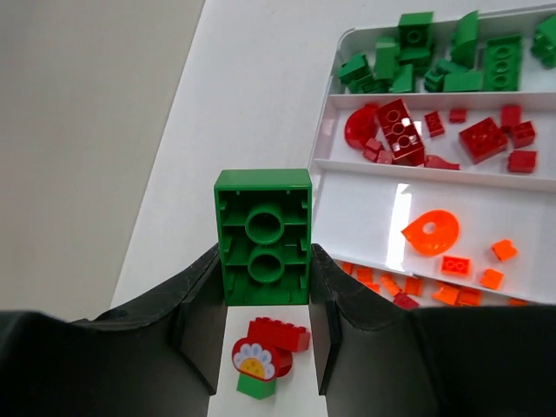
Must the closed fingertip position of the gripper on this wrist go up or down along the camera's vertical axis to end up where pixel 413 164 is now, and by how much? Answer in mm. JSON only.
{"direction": "up", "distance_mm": 67}

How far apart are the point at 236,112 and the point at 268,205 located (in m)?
0.44

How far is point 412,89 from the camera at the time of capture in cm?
36.1

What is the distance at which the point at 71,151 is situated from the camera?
0.46 meters

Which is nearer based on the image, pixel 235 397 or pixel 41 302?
pixel 235 397

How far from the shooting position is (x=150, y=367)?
59 mm

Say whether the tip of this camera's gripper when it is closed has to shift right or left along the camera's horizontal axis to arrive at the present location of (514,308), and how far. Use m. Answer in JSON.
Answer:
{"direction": "right", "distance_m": 0.030}

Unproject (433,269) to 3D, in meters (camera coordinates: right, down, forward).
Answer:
(0.150, 0.056, 0.333)

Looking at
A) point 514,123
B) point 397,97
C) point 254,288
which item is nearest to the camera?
point 254,288

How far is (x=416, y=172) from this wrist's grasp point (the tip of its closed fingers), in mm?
249

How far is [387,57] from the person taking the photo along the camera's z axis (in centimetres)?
34.9

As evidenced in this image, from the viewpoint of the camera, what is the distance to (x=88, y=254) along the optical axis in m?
0.50

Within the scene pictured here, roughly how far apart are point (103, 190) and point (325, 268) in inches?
19.20

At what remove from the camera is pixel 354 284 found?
9.5 cm

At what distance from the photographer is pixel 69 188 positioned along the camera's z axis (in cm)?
46.1

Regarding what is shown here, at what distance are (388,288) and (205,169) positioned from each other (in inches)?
12.57

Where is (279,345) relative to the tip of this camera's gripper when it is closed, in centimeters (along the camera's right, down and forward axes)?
(0.5, 12.5, 21.2)

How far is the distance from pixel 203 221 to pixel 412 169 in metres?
0.29

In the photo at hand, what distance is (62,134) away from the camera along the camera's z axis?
0.44 metres

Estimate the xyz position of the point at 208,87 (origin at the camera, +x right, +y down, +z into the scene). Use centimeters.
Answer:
(-11.9, -21.0, 56.4)

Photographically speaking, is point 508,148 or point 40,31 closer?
point 508,148

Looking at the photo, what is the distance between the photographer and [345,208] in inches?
15.43

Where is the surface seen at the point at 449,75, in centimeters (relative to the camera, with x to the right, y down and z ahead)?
(17.0, -13.9, 33.8)

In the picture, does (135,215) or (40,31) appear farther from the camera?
(135,215)

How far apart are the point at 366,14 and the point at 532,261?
1.189ft

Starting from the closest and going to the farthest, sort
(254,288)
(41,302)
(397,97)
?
(254,288), (397,97), (41,302)

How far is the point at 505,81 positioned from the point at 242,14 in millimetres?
425
